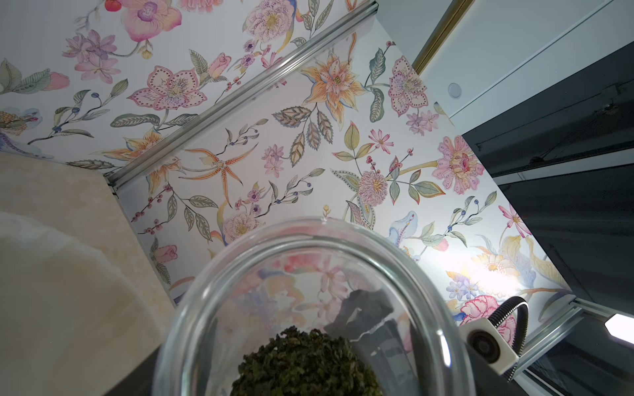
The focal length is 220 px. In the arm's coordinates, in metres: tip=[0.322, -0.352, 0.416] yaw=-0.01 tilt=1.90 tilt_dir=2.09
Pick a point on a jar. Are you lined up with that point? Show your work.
Jar: at (307, 274)
Spot straight below the gripper: (250, 368)
Offset right in the picture ≈ -0.017 m, after correcting for the viewing angle (in raw pixels, the point is right of the landing spot)
Offset up in the picture ≈ -0.008 m, after correcting for the viewing angle (in raw pixels, the point is above the landing spot)
Picture right, in the arm's axes = (cos(yaw), sin(yaw)) = (cos(-0.01), sin(-0.01)) = (1.000, -0.010)
Picture up, in the arm's axes = (-sin(yaw), cos(yaw)) = (0.010, 1.000)
Move = offset right × picture right + offset up × picture up = -0.017 × (1.000, -0.010) + (-0.008) × (0.010, 1.000) = (-0.017, -0.008) m
Target = tip + move = (0.322, -0.352) + (-0.017, -0.008) = (0.305, -0.360) m
Distance to move = √((-0.017)² + (-0.008)²) = 0.019 m
Lined up (within 0.02 m)? 0.019 < 0.02, so yes
